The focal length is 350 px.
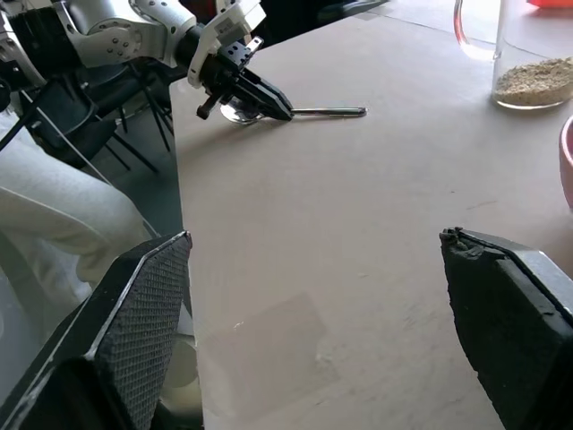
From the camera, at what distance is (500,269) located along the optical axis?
71mm

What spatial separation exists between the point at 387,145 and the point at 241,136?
171mm

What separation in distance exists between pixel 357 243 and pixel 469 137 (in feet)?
0.468

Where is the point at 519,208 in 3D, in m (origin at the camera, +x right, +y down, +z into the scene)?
(0.152, -0.005, 0.222)

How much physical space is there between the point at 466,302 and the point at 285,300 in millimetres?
152

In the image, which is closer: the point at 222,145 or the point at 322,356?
the point at 322,356

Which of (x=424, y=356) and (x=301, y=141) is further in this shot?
(x=301, y=141)

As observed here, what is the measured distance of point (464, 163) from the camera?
10.61 inches

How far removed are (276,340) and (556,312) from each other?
6.52 inches

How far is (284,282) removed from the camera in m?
0.237

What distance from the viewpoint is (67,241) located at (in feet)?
1.852

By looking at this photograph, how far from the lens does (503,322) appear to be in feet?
0.228

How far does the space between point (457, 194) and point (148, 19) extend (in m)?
0.338

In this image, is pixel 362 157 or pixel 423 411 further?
pixel 362 157

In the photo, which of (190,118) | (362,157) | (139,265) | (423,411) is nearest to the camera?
(139,265)

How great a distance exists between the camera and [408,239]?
0.760 feet

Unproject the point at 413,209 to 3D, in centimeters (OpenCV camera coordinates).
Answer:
(9.4, -0.5, 25.0)

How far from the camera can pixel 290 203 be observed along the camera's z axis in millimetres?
297

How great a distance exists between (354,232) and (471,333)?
169 millimetres

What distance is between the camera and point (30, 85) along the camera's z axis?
0.335m

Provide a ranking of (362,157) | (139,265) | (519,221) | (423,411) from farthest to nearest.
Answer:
(362,157) > (519,221) > (423,411) > (139,265)

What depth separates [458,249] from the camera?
3.55 inches

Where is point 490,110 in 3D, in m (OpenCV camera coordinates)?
(0.188, -0.095, 0.314)
